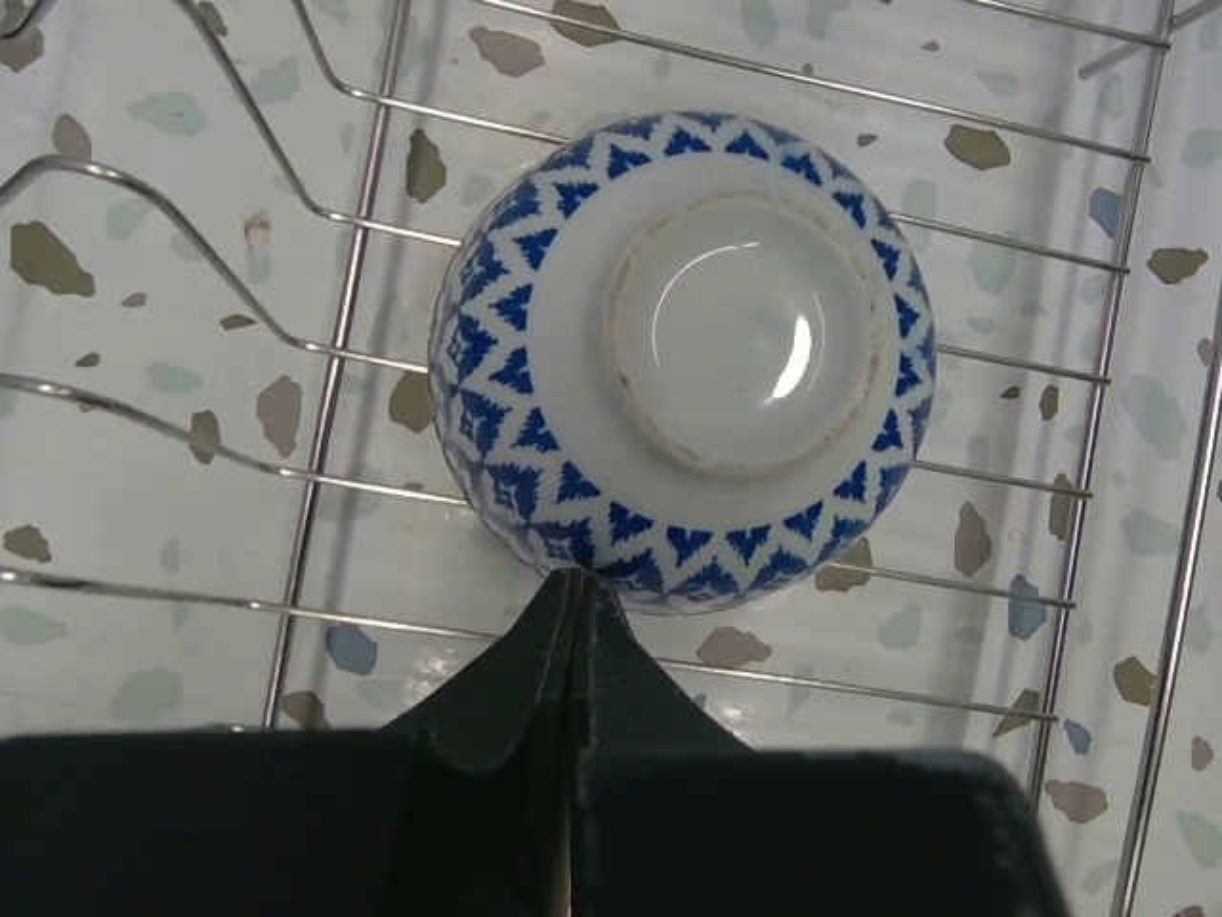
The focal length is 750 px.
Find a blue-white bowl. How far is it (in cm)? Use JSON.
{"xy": [680, 344], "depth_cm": 12.5}
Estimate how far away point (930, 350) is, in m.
0.147
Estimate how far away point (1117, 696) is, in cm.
22.2
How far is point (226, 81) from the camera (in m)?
0.197
